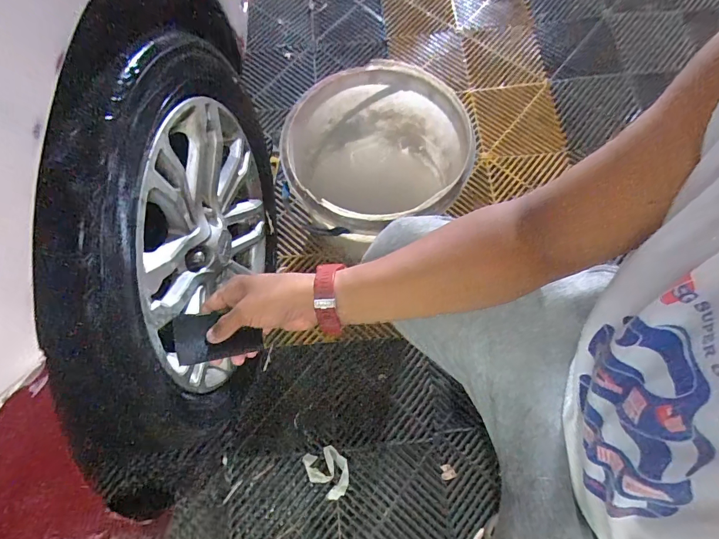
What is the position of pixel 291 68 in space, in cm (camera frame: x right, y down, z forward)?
(-18.0, -52.6, 105.8)

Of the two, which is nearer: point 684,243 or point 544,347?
point 684,243

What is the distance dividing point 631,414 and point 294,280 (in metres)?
0.325

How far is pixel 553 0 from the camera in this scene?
3.582ft

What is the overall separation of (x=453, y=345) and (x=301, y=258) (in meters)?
0.486

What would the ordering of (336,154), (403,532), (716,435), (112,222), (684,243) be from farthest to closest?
(336,154) > (403,532) > (112,222) > (684,243) > (716,435)

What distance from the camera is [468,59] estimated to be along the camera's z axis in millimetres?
1054

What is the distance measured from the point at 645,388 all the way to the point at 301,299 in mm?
311

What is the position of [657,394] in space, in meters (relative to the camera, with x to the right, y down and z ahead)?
(0.225, 0.094, 0.305)

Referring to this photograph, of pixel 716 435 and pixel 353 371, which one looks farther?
pixel 353 371

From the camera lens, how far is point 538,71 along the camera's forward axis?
3.343ft

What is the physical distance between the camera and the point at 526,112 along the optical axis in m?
0.982

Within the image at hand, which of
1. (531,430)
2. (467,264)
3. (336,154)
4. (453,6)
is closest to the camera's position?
(467,264)

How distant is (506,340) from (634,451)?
0.525 feet

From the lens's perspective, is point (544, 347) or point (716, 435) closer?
point (716, 435)

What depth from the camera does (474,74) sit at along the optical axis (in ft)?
3.432

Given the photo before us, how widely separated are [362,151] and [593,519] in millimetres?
714

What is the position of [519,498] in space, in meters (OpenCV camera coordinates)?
(0.177, 0.254, 0.446)

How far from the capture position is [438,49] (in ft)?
3.562

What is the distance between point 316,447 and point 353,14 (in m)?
1.084

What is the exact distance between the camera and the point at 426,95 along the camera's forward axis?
0.671 m

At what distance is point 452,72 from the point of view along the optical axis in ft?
3.423

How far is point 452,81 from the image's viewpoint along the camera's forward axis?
3.396 feet
